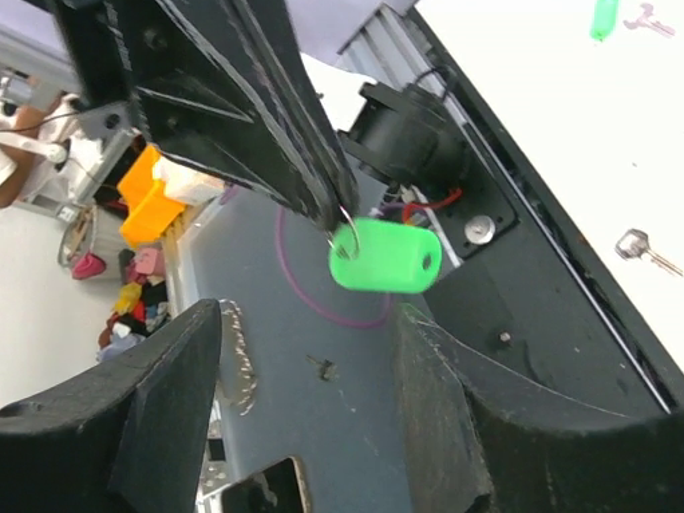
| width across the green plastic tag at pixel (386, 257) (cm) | 2.2 |
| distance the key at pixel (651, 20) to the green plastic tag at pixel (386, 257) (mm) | 445 |
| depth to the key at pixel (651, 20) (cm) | 45.0 |
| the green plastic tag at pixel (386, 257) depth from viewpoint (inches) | 6.2 |
